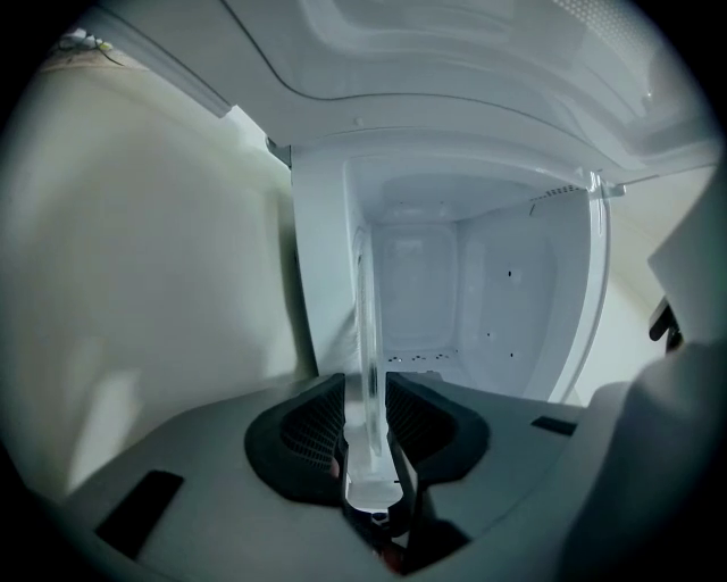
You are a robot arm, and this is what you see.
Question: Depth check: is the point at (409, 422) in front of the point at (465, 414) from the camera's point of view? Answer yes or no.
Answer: No.

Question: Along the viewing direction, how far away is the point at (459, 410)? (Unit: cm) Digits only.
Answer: 5.0

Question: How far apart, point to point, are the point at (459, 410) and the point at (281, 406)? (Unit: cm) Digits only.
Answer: 7.0

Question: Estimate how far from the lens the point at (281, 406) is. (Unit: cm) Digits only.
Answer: 5.9

